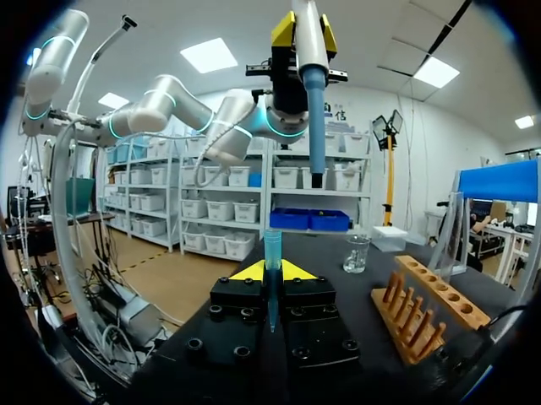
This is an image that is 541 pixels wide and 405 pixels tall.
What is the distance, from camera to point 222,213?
2.043m

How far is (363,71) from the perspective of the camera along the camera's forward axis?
5.822 feet

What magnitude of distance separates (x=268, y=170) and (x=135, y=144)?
267.4 cm

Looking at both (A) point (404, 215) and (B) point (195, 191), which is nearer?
(A) point (404, 215)

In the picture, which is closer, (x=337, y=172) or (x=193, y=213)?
(x=337, y=172)

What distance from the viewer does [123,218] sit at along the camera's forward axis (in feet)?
8.156

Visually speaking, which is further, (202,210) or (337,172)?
(202,210)

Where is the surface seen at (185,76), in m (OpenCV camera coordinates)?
(-1.377, -1.879, 2.052)

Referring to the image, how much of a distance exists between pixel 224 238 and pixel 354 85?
2910 mm

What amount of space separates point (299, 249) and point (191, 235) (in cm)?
193.5

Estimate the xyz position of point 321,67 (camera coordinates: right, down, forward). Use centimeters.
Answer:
(3.4, -9.4, 10.1)

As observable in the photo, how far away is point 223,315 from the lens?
0.220 feet

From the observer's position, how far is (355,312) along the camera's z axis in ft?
0.755

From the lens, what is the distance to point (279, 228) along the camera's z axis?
188.5 centimetres

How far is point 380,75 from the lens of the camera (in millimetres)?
1753

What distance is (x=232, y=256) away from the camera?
200.6cm

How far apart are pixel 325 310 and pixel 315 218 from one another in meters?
1.765
